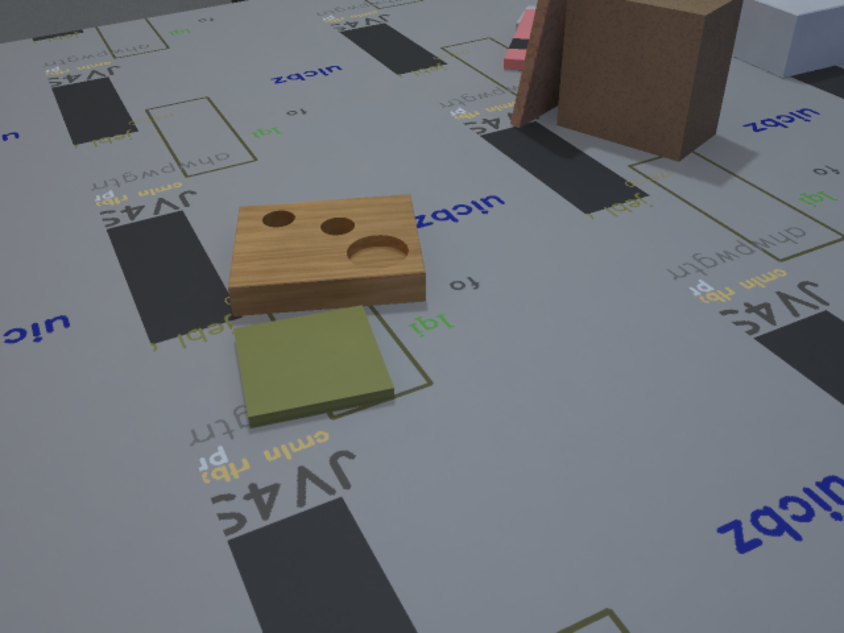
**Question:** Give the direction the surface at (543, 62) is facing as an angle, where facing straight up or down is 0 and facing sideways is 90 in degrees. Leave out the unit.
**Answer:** 79

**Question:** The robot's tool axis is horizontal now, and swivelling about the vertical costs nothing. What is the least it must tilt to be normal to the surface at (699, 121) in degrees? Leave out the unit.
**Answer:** 0

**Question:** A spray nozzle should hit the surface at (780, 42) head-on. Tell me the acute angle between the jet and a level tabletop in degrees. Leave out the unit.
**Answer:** 0

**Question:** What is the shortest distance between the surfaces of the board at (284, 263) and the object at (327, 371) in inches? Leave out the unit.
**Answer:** 0.3

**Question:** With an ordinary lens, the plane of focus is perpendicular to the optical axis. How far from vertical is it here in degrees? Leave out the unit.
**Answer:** 37

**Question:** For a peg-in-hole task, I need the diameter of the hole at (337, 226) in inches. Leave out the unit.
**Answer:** 0.7

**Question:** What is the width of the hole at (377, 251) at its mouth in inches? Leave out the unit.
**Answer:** 1.2

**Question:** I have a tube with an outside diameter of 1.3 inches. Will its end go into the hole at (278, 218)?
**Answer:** no

